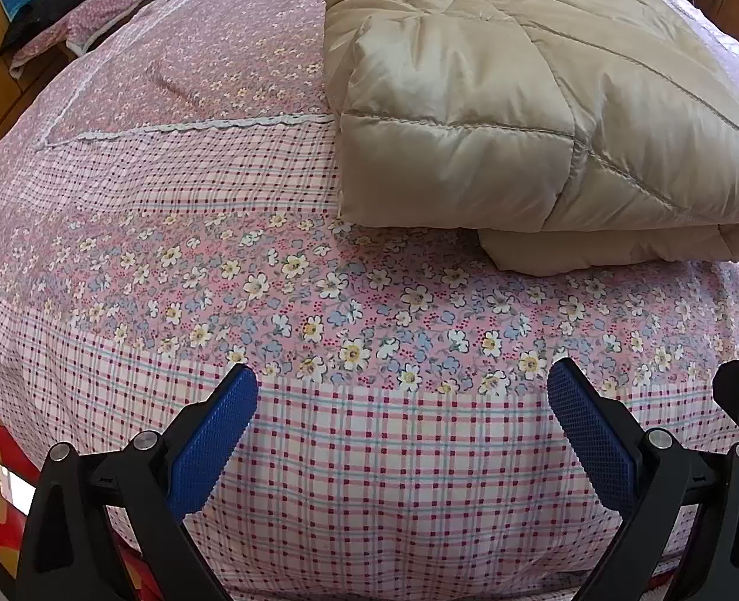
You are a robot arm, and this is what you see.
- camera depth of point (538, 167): 9.0 centimeters.
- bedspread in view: True.
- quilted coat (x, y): (524, 85)
